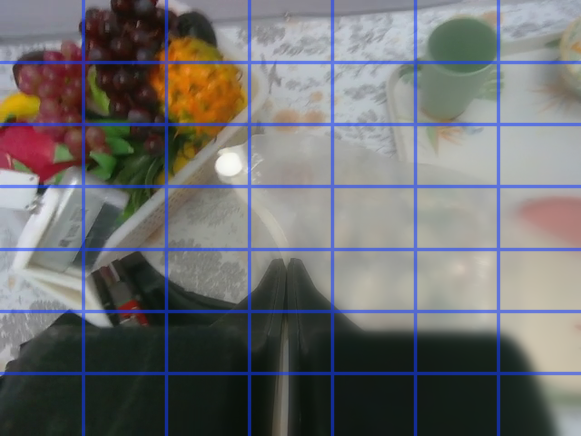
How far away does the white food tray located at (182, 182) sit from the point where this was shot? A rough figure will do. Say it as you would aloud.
sixteen inches
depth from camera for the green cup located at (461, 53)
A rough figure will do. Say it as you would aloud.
sixteen inches
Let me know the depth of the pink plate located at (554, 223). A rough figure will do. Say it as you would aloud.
sixteen inches
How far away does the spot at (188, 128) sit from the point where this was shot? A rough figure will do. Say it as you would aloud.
fourteen inches
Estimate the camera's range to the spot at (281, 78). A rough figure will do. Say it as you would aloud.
twenty-one inches
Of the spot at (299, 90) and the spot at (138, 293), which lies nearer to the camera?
the spot at (138, 293)
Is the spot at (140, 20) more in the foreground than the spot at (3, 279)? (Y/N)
Y
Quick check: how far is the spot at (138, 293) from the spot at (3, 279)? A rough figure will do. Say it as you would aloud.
twenty inches
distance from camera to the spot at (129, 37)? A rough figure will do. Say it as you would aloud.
thirteen inches
